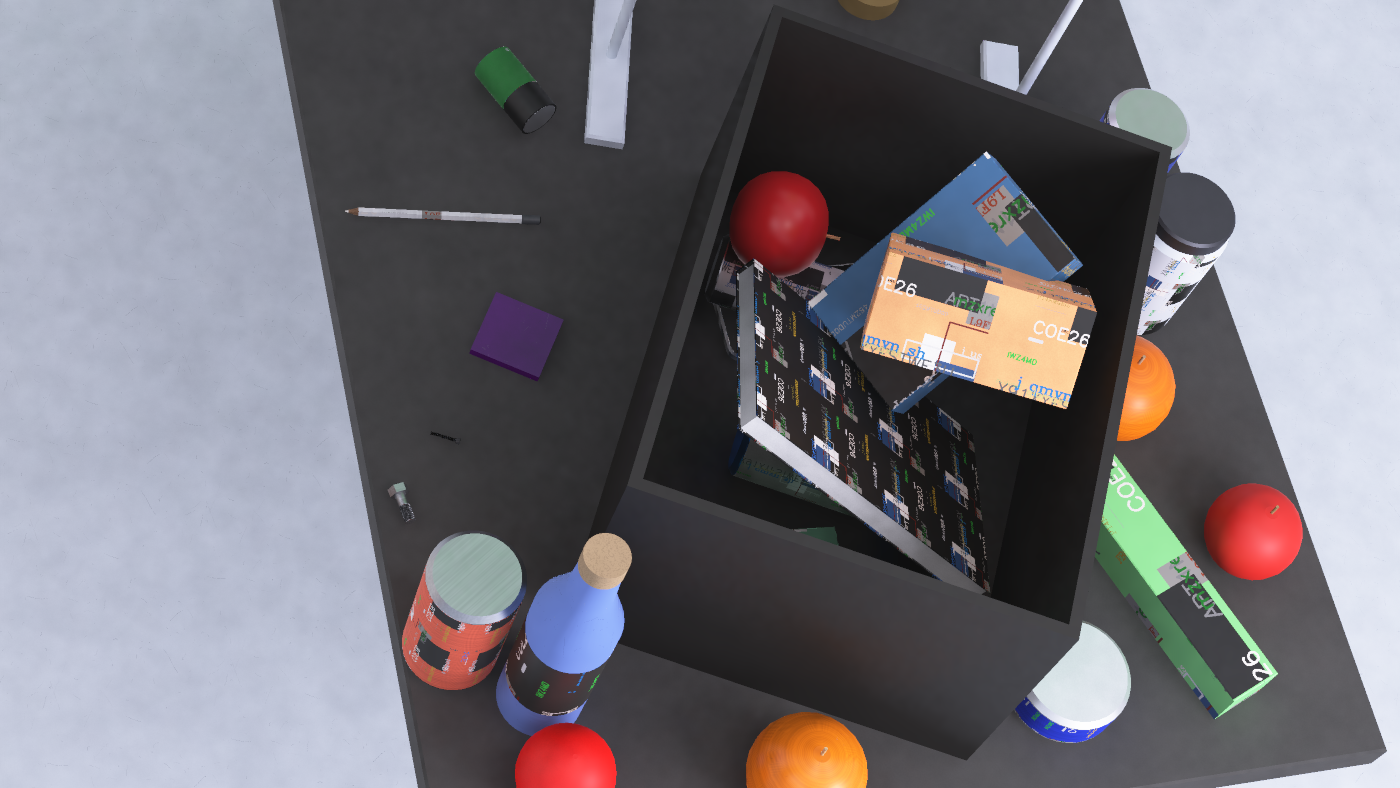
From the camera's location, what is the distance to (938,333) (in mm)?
1662

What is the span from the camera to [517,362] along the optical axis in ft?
6.05

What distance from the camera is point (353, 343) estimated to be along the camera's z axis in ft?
6.00

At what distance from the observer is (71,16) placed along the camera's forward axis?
2712 mm

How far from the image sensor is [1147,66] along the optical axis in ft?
9.94

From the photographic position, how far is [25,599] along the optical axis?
239.6cm

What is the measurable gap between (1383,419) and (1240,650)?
3.633ft

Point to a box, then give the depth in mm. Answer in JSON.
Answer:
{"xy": [1177, 600], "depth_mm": 1845}

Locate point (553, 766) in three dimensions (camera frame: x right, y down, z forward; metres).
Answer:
(-0.095, 0.240, 1.646)

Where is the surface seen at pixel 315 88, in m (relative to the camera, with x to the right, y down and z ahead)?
(-0.290, -0.231, 1.924)

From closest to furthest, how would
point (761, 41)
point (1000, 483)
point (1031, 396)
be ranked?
point (1031, 396) < point (761, 41) < point (1000, 483)

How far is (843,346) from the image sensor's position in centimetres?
176.7

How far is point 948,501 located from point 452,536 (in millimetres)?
358

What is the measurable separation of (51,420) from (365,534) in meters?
0.33

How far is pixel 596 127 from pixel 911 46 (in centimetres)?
29.2

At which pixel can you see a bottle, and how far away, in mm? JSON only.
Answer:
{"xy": [566, 639], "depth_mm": 1592}

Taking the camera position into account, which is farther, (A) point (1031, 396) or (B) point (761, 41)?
(B) point (761, 41)

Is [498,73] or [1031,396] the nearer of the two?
[1031,396]

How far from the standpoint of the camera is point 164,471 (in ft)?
8.17
